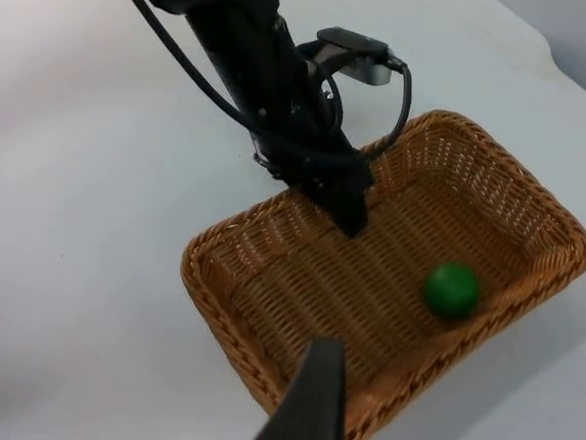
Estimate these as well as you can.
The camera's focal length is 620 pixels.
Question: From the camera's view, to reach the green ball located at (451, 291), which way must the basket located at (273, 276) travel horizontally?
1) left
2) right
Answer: 2) right

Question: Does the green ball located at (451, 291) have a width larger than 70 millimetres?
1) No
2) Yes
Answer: 1) No

